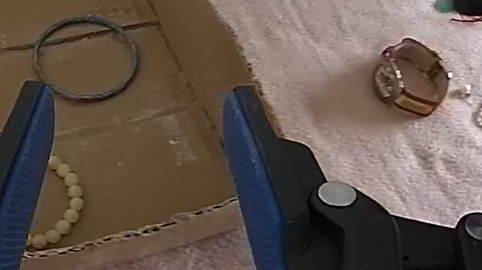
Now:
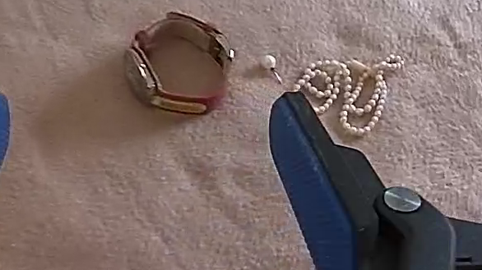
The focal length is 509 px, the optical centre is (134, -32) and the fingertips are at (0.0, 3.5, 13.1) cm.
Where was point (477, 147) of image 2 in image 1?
out of view
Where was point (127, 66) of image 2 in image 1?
[379, 70]
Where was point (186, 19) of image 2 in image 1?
[418, 45]
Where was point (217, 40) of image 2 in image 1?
[440, 64]
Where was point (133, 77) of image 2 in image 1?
[383, 80]
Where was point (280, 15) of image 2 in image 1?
[470, 58]
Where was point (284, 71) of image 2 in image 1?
[473, 98]
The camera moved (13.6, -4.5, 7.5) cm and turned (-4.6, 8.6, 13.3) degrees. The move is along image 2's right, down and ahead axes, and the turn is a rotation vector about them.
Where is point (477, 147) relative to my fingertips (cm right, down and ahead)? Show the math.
In image 1: out of view, so can't triangulate
Depth by eye ≈ 23.2 cm
Right of the camera ≈ 19.9 cm
Down from the camera ≈ 10.4 cm
From the fingertips = (right, down, depth) - fingertips = (19.9, 10.4, 23.2) - (0.0, 3.5, 13.1) = (19.9, 6.9, 10.1) cm
Between the fingers? no
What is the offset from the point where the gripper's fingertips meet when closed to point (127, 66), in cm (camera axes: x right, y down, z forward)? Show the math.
In image 1: (379, 70)
Lens distortion: too large to triangulate
Depth by eye ≈ 28.0 cm
Right of the camera = (x - centre x) · depth / focal length = (127 - 134) · 28.0 / 509 = -0.4 cm
Down from the camera = (y - centre y) · depth / focal length = (66 - (-32)) · 28.0 / 509 = 5.4 cm
From the fingertips = (right, down, depth) - fingertips = (-0.4, 5.4, 28.0) - (0.0, 3.5, 13.1) = (-0.4, 1.9, 14.9) cm
Between the fingers? no
